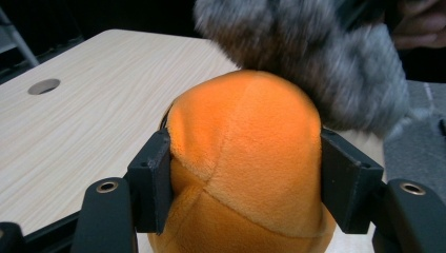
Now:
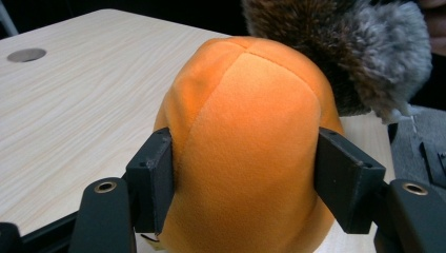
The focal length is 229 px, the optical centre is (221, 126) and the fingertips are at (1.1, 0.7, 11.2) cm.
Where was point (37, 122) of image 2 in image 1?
[59, 149]
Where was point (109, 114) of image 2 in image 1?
[120, 135]
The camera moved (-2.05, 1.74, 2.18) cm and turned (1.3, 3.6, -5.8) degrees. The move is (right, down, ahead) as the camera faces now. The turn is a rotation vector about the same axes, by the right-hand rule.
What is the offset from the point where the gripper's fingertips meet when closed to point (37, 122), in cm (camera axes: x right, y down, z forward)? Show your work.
In image 1: (59, 149)
Lens distortion: small
Corrected for the turn = (59, 149) rotated by (-1.3, -3.6, 5.8) degrees = (34, 137)
Parallax in y = 137 - 122 = 15 px
Pixels from centre = 137 - 126 = 11 px
Depth = (focal length * move down - pixels from centre * move ahead) / parallax = (229 * 1.74 - 11 * 2.18) / 15 = (398.46 - 23.98) / 15 = 374.48 / 15 = 25.0 cm
Right of the camera: about -20.5 cm
Down from the camera: about -0.4 cm
From the fingertips = (right, down, depth) - fingertips = (-20.5, -0.4, 25.0) - (1.1, 0.7, 11.2) = (-21.6, -1.1, 13.8) cm
Would the fingertips close on that exact spot? no
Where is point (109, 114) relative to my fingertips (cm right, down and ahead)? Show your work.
In image 1: (120, 135)
Lens distortion: small
Corrected for the turn = (120, 135) rotated by (-1.3, -3.6, 5.8) degrees = (102, 129)
Parallax in y = 129 - 114 = 15 px
Pixels from centre = 129 - 126 = 3 px
Depth = (focal length * move down - pixels from centre * move ahead) / parallax = (229 * 1.74 - 3 * 2.18) / 15 = (398.46 - 6.54) / 15 = 391.92 / 15 = 26.1 cm
Right of the camera = (x - centre x) * depth / focal length = (109 - 221) * 26.1 / 229 = -12.8 cm
Down from the camera = (y - centre y) * depth / focal length = (114 - 126) * 26.1 / 229 = -1.4 cm
From the fingertips = (right, down, depth) - fingertips = (-12.8, -1.4, 26.1) - (1.1, 0.7, 11.2) = (-13.9, -2.1, 14.9) cm
Would the fingertips close on that exact spot? no
